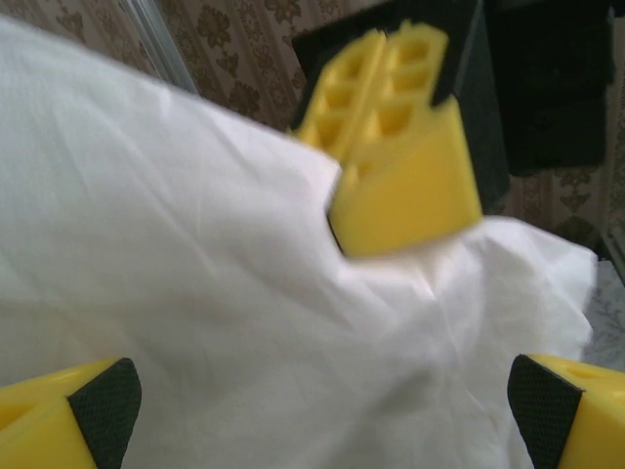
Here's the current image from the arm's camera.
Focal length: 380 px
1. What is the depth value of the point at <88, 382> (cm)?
7.8
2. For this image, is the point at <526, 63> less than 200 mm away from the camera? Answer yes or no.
Yes
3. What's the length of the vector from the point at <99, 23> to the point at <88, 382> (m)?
0.821
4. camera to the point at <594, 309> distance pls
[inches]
24.2
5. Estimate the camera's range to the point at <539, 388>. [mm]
82
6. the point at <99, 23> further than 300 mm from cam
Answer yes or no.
Yes
